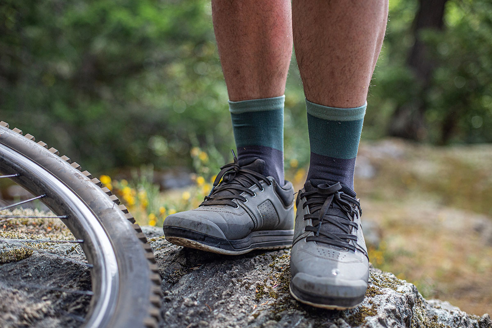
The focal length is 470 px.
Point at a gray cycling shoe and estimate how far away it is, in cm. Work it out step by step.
Location: (329, 248)
Edges: (324, 181), (332, 308)
Size in the image = √((332 - 324)² + (308 - 181)²) = 127 px
Actual size ≈ 18.5 cm
Depth = focal length × actual size / size in the image = 470 × 18.5 / 127 = 68.5 cm
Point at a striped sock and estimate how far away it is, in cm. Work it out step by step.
Location: (334, 142)
Edges: (332, 107), (344, 192)
Size in the image = √((344 - 332)² + (192 - 107)²) = 86 px
Actual size ≈ 13.3 cm
Depth = focal length × actual size / size in the image = 470 × 13.3 / 86 = 72.7 cm
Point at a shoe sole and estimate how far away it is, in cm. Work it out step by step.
Location: (230, 244)
Edges: (166, 239), (291, 242)
Size in the image = √((291 - 166)² + (242 - 239)²) = 125 px
Actual size ≈ 20.1 cm
Depth = focal length × actual size / size in the image = 470 × 20.1 / 125 = 75.6 cm
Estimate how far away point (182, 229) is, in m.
0.719
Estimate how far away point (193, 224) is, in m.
0.716
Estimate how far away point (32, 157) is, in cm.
68.5
